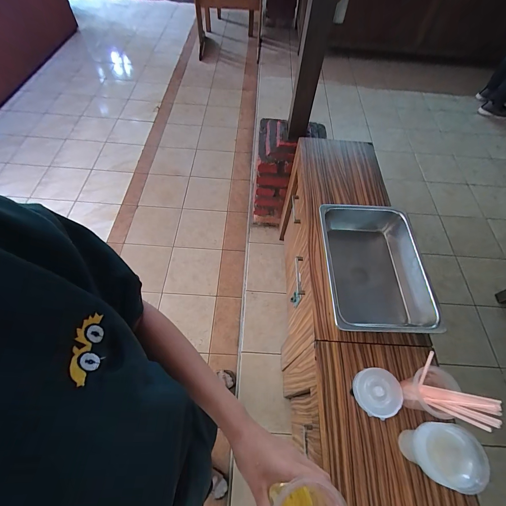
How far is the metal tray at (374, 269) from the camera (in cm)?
73.0
